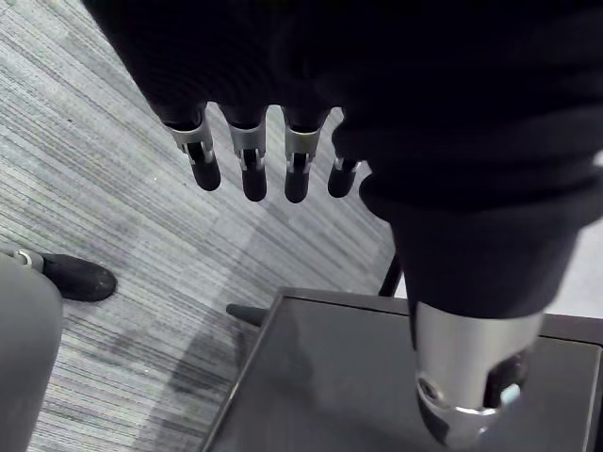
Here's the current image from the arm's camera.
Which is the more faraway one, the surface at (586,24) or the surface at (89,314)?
the surface at (89,314)
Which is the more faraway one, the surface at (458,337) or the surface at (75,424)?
the surface at (75,424)
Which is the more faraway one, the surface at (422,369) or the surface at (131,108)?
the surface at (131,108)
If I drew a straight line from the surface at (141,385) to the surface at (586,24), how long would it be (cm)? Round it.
around 68 centimeters
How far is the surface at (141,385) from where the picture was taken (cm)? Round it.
around 53 centimeters
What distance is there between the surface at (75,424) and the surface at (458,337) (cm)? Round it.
around 67 centimeters
